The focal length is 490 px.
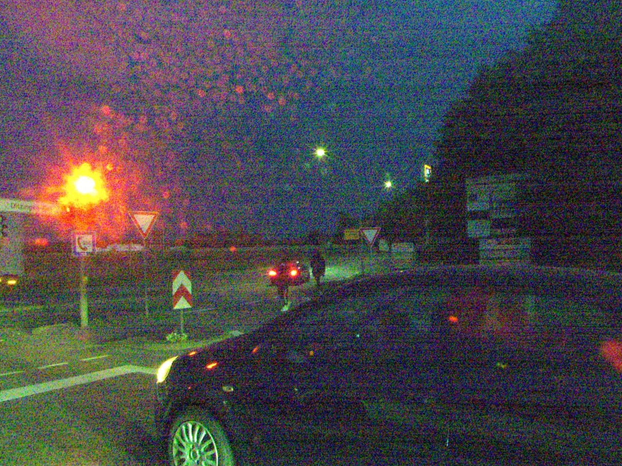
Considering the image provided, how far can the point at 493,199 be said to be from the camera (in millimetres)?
24752

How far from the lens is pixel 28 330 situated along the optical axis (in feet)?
39.4

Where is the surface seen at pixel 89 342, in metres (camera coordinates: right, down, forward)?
(-4.43, 2.13, 9.91)

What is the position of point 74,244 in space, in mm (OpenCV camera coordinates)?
(-5654, 281, 11975)

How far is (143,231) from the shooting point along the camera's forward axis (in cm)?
1384

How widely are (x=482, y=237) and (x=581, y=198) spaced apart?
193 inches

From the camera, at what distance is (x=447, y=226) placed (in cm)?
2590

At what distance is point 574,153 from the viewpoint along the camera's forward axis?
22028 mm

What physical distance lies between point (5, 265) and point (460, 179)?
23006 millimetres

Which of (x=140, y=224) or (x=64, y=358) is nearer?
(x=64, y=358)

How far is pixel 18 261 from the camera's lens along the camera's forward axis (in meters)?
22.4

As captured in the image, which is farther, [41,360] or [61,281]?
[61,281]

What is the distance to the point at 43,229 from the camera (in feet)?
38.8

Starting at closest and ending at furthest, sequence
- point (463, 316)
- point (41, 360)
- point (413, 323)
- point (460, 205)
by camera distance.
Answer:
point (463, 316), point (413, 323), point (41, 360), point (460, 205)

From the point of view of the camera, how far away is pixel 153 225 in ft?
46.0

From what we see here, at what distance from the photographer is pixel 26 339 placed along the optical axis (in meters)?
10.5

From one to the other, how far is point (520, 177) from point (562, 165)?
7.16 feet

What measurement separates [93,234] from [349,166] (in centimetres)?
1935

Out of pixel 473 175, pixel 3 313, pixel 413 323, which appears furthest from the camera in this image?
pixel 473 175

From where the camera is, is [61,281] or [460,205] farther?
[61,281]

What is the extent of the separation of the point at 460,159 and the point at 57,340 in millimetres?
21622

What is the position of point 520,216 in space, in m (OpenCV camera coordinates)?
(10.44, -0.77, 24.05)

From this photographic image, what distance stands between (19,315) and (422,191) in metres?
20.3
